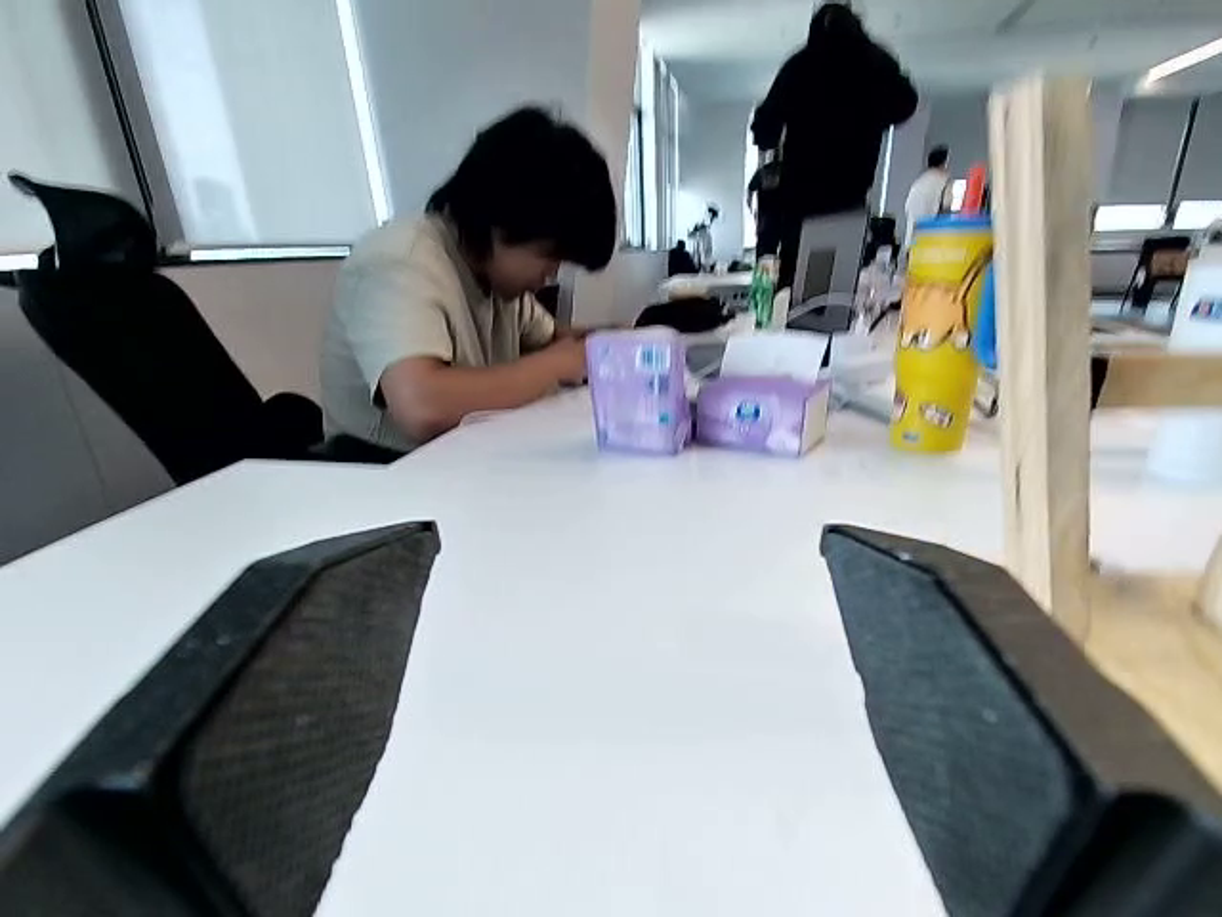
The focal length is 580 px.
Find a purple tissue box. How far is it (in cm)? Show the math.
Location: (642, 411)
Edges: (634, 331), (644, 451)
Apparent size = √((644 - 634)² + (451 - 331)²) = 120 px
True size ≈ 12.3 cm
Depth = focal length · true size / apparent size = 580 · 12.3 / 120 = 59.5 cm
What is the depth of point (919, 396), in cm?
56.4
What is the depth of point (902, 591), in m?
0.073
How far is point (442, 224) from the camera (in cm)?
90.3
